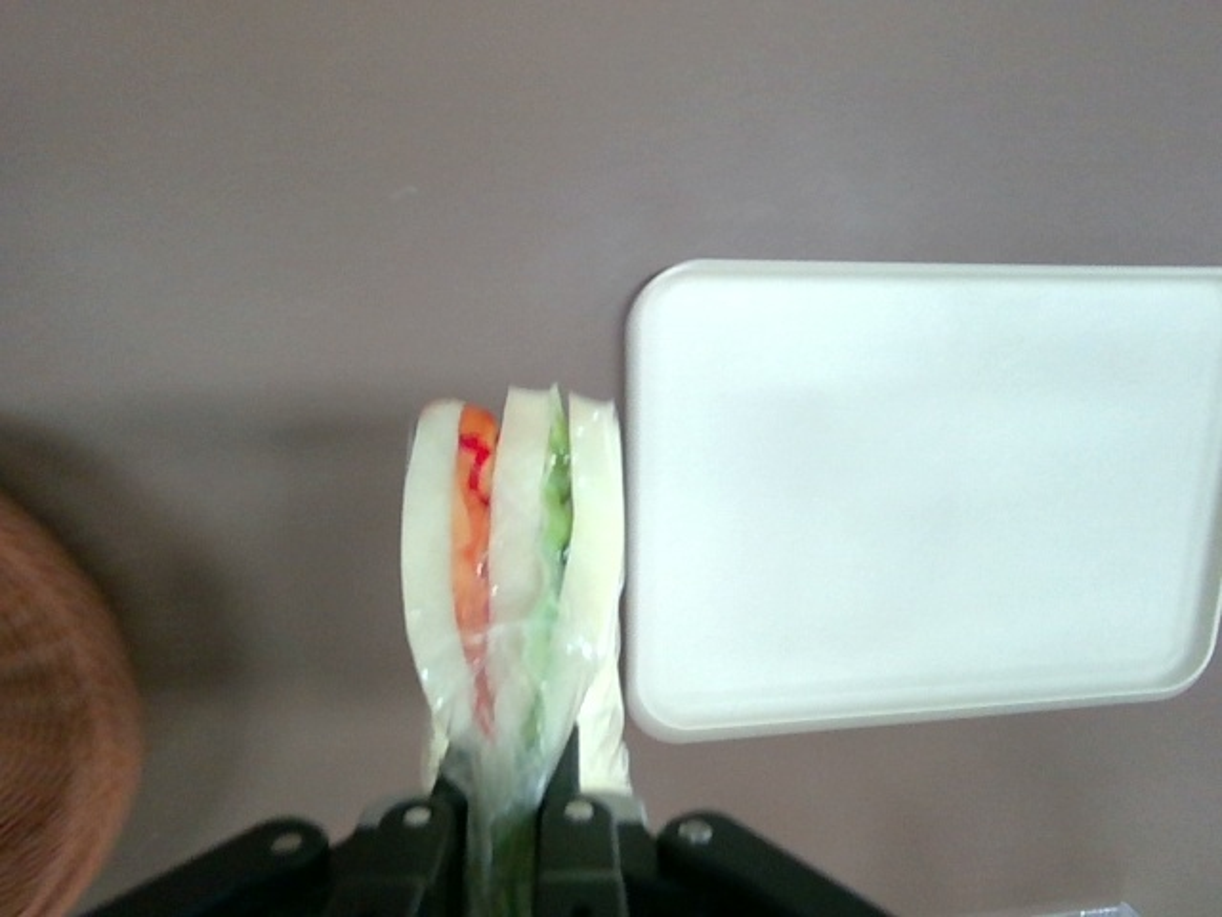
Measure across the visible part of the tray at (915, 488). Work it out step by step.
Physical size: about 27.3 cm
Edges: (923, 266), (923, 719)
Apparent size = 719 - 266 = 453 px
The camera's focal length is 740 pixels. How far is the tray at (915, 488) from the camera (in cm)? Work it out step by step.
Depth = focal length * physical size / apparent size = 740 * 27.3 / 453 = 44.6 cm
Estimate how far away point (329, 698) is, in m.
0.406
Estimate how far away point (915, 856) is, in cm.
48.0
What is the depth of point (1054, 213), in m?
0.408
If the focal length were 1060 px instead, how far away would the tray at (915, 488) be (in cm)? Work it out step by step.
Depth = focal length * physical size / apparent size = 1060 * 27.3 / 453 = 63.9 cm
